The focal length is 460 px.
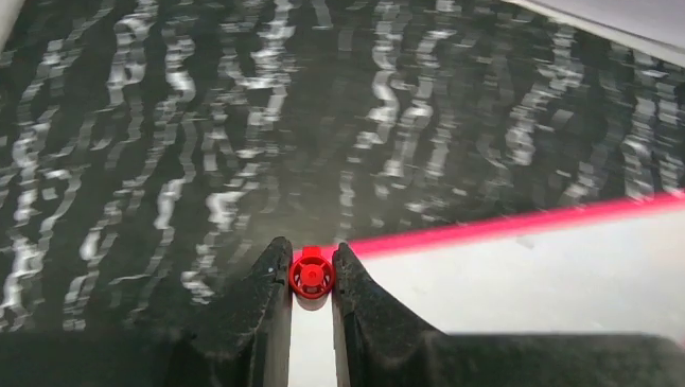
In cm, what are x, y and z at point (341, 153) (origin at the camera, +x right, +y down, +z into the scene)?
(-0.1, -4.3, 49.7)

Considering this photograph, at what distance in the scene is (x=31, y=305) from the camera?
16.00 inches

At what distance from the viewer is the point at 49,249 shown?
417 millimetres

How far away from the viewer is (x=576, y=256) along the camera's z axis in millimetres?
259

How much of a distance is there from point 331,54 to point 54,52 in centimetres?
28.7

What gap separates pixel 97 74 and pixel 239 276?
0.25 metres

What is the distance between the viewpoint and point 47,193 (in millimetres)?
425

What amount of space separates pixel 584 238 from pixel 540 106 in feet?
1.15

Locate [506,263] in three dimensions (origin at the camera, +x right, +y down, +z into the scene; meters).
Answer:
(0.088, 0.038, 0.251)

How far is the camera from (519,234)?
240mm

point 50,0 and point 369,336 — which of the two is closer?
point 369,336

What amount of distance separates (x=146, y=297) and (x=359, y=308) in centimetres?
39.8

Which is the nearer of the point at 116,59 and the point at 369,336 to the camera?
the point at 369,336

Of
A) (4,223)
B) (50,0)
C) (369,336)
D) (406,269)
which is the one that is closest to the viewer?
(369,336)

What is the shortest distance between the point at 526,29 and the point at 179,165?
0.45 meters

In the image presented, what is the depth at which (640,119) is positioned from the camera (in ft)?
1.94

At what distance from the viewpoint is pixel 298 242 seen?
0.47m

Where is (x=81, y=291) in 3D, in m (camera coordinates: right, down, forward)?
(-0.247, 0.092, 0.418)

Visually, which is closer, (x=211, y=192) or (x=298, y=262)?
(x=298, y=262)

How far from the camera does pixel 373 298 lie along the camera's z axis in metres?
0.10

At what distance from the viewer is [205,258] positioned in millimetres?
448

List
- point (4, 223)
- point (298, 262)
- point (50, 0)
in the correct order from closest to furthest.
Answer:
point (298, 262), point (4, 223), point (50, 0)
